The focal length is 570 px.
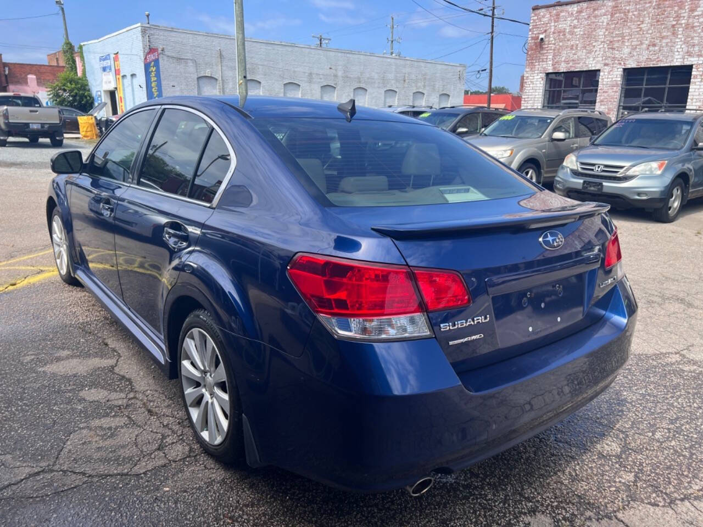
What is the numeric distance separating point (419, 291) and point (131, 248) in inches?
76.7

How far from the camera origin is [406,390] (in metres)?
1.83

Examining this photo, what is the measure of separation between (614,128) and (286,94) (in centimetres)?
2418

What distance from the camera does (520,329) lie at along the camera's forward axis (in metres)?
2.16

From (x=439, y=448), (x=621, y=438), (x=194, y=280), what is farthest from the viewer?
(x=621, y=438)

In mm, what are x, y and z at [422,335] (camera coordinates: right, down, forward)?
(236, 239, 1896)

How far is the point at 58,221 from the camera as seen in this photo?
4.91m

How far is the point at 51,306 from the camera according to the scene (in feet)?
15.2

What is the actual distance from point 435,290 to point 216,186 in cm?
121

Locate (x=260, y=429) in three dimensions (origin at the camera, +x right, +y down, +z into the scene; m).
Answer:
(-0.35, 0.63, 2.17)

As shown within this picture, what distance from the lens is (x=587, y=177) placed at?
29.5ft

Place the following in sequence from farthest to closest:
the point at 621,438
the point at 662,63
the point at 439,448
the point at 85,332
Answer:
the point at 662,63 → the point at 85,332 → the point at 621,438 → the point at 439,448

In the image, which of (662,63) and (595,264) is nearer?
(595,264)

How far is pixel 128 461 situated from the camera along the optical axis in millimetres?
2639

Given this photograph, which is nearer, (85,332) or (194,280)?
(194,280)

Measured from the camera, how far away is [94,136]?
25.0m

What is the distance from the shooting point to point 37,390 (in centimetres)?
327

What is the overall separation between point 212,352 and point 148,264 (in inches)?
31.4

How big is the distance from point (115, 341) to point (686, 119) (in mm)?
9720

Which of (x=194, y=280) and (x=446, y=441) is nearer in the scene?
(x=446, y=441)

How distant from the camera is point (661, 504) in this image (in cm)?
245

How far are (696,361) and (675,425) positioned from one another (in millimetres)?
993

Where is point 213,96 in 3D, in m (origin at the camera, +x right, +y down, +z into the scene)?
(-0.77, -0.93, 3.18)
